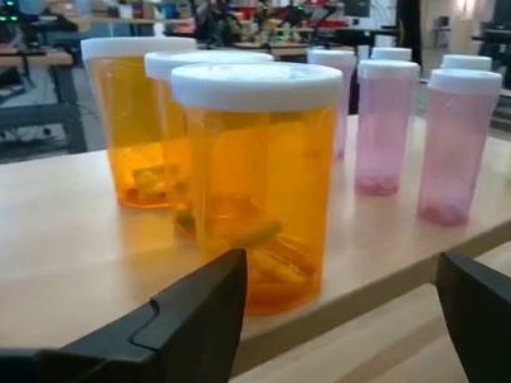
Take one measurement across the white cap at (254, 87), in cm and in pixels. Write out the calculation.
Physical size: about 4.2 cm
Opposite edges: (171, 87), (341, 87)
Apparent size = 341 - 171 = 170 px
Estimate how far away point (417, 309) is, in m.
0.355
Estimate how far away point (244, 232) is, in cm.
11.2
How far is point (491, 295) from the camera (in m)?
0.080
